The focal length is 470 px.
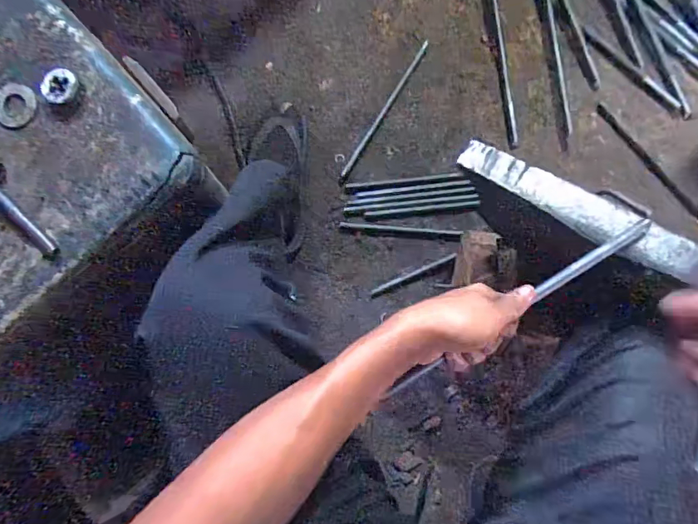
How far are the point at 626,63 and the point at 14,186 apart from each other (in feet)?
3.177

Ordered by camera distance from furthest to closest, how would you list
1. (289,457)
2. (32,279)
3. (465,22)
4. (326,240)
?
(465,22) → (326,240) → (32,279) → (289,457)

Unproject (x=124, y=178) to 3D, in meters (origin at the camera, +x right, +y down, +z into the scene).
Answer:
(-0.211, -0.078, 0.437)

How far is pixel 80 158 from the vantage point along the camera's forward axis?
439mm

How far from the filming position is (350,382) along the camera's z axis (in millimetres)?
354

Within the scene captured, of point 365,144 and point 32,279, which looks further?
point 365,144

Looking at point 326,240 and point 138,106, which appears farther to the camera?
point 326,240

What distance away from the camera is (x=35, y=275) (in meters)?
0.425

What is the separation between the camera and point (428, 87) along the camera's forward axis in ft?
2.780

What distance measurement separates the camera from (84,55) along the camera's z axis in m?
0.449

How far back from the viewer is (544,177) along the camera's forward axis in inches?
19.19

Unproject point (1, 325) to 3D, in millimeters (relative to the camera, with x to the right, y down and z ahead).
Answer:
(-309, 56, 414)

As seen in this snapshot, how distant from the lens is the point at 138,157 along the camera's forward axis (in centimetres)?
43.7

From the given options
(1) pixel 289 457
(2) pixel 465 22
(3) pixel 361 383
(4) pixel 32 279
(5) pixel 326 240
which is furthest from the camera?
(2) pixel 465 22

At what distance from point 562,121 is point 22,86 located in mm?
799

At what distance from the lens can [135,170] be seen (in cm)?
43.5

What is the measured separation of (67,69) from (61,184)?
0.111 metres

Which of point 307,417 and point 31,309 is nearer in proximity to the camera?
point 307,417

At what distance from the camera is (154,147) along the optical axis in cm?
43.8

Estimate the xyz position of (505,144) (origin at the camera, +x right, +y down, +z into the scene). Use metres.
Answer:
(0.279, -0.210, 0.832)

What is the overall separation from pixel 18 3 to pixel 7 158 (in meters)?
0.156

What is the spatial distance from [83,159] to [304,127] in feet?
1.410

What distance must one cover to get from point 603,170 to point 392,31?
0.458 m
